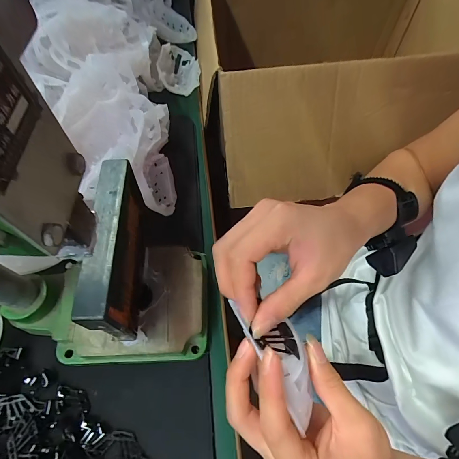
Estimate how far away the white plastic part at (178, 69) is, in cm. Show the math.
Endpoints: (176, 45), (176, 94)
Physical size ≈ 8.1 cm
Apparent size = 94 - 45 = 49 px
Focal length ≈ 290 px
Distance = focal length · physical size / apparent size = 290 · 8.1 / 49 = 47.9 cm
